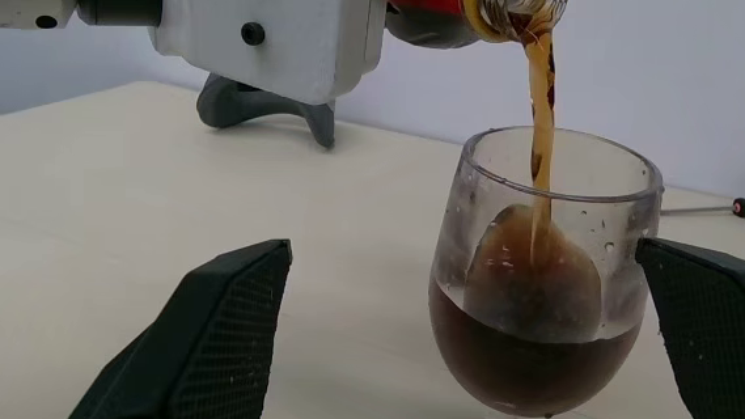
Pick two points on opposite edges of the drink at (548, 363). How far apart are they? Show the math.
True size: about 5.9 cm
Edge pixels: (436, 338), (611, 377)
Size in the image = sqrt((611 - 436)^2 + (377 - 338)^2) = 179 px
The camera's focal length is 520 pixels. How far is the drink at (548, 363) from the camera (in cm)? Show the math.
Distance from the camera = focal length * true size / size in the image = 520 * 5.9 / 179 = 17.1 cm
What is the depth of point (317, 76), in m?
0.119
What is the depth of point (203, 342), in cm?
6.4
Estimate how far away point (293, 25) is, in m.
0.116
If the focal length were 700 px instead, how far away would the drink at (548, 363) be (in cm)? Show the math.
Distance from the camera = focal length * true size / size in the image = 700 * 5.9 / 179 = 23.1 cm
